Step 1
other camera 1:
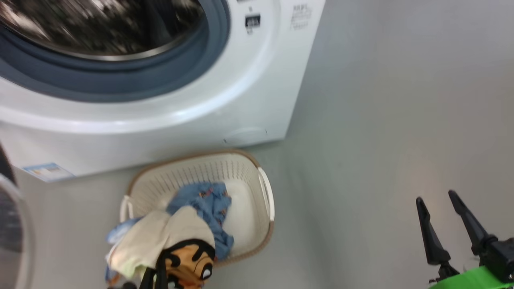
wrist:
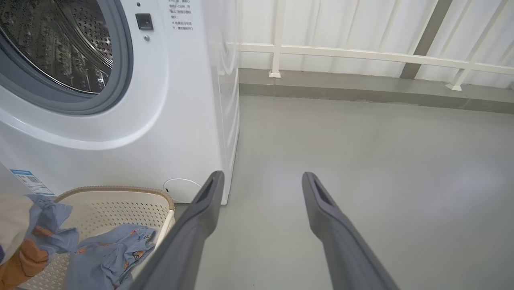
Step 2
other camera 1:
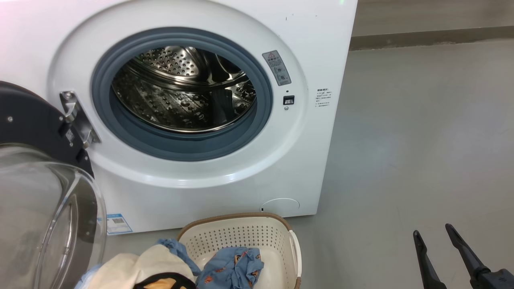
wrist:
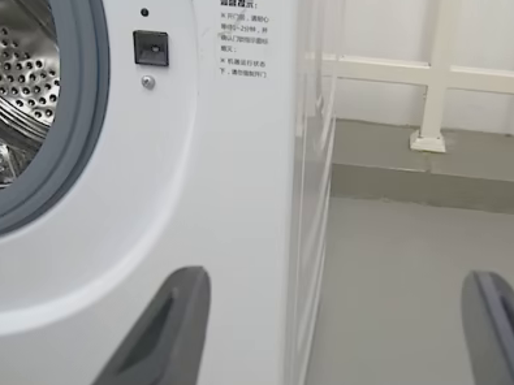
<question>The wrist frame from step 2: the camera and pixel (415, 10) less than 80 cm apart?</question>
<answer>nope</answer>
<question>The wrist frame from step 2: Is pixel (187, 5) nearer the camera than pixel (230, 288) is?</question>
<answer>yep</answer>
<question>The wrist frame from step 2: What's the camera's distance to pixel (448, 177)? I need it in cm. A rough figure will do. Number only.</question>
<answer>111</answer>
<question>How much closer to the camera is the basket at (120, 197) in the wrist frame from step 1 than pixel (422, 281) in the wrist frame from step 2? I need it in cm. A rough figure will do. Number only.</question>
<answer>49</answer>
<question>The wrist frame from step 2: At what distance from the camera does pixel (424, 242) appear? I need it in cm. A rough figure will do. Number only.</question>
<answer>104</answer>
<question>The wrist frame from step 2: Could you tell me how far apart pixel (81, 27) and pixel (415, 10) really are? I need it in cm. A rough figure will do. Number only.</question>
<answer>85</answer>
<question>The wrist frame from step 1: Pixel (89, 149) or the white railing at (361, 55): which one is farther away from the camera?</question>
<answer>white railing at (361, 55)</answer>
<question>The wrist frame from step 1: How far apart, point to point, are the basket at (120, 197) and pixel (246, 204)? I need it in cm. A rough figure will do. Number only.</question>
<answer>31</answer>
